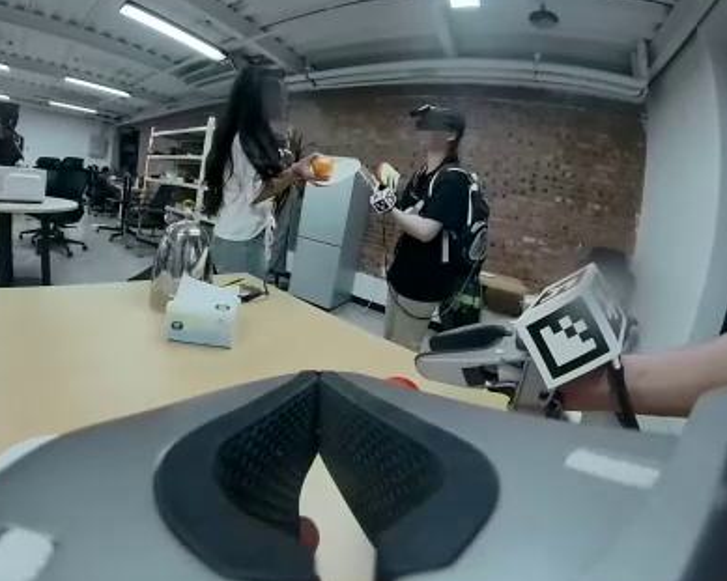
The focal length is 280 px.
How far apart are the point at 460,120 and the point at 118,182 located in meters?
5.280

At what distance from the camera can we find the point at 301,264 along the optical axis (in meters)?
2.720

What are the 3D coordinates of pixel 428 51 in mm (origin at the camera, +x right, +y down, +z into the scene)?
(789, -2410, 2291)

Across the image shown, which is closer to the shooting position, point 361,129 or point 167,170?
point 361,129

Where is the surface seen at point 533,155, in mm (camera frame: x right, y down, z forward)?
(1598, -1145, 2257)

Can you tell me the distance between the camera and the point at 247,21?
1.836 metres

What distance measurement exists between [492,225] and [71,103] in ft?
22.332

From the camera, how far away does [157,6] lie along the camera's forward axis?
1387 mm

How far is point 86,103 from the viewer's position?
283.0 centimetres

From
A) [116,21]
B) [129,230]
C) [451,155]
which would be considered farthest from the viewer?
[129,230]

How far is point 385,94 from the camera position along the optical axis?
8.665 feet

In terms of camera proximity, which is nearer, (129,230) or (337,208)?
(337,208)

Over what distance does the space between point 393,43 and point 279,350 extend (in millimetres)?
3148

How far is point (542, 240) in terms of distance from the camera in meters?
2.385

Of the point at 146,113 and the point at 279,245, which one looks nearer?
the point at 279,245

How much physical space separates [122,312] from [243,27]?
9.846 ft

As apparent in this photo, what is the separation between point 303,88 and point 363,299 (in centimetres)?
264.1

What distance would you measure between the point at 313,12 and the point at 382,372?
2.942 meters

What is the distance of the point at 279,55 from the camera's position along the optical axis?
2357mm

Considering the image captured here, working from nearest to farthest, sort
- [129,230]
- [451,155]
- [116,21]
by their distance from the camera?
[451,155] < [116,21] < [129,230]

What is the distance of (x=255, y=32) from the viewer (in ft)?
6.458

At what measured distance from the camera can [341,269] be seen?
2.690 metres

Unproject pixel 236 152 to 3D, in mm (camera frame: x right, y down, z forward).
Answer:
(-450, -492, 859)
